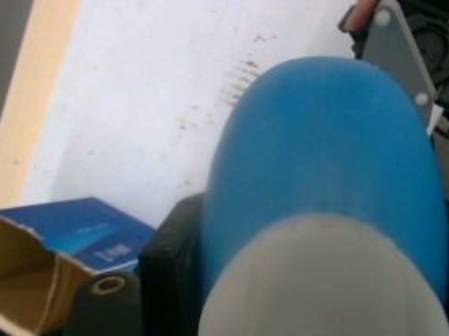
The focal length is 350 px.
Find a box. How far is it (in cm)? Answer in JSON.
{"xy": [47, 244], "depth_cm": 35.2}
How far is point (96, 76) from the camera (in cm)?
49.4
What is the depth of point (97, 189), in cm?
51.6
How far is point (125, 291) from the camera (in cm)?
6.7
